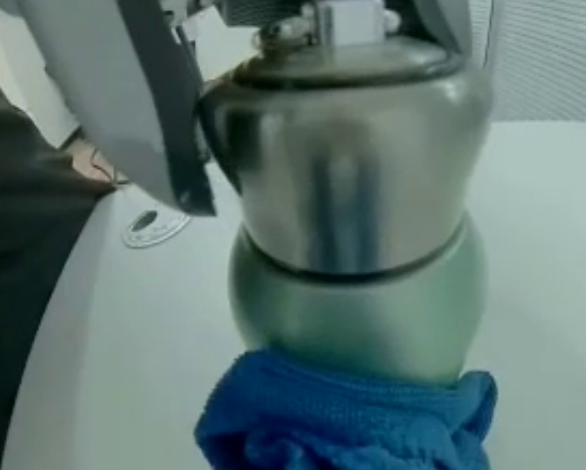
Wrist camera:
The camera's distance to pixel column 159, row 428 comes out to 13.9cm.
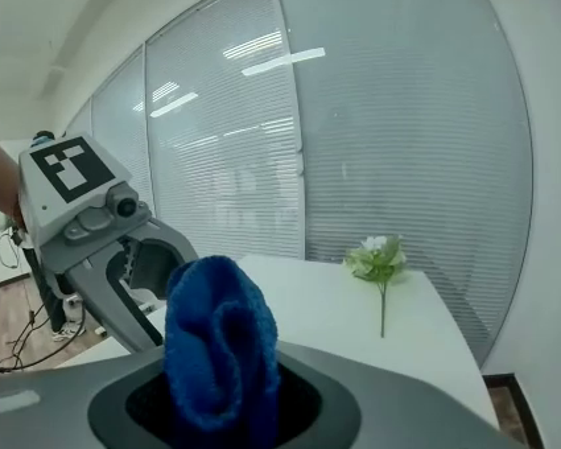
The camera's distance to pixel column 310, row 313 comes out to 38.1cm.
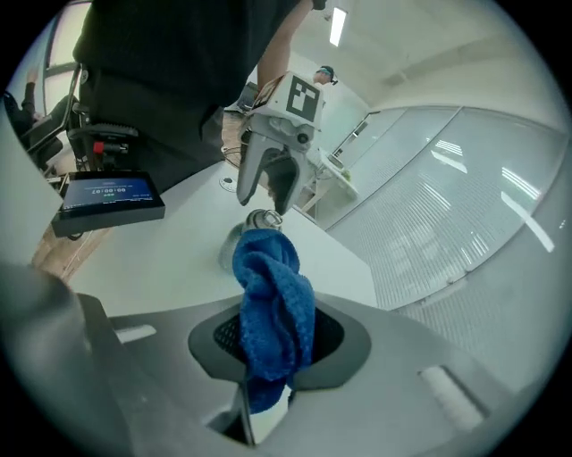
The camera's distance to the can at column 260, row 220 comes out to 18.1cm.
